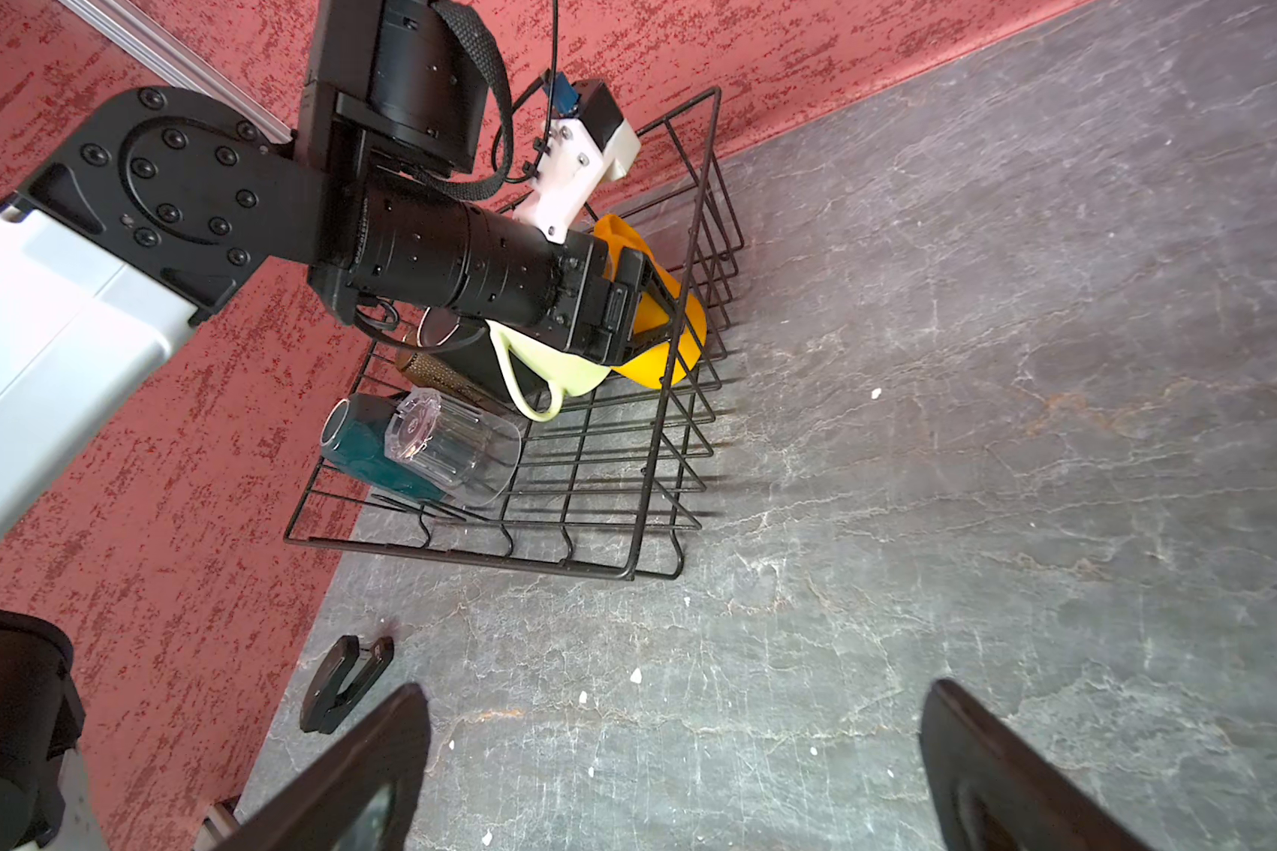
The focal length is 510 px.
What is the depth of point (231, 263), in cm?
19.8
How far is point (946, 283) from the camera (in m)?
0.338
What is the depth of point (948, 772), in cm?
8.8
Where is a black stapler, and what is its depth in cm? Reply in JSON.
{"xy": [341, 681], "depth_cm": 49.3}
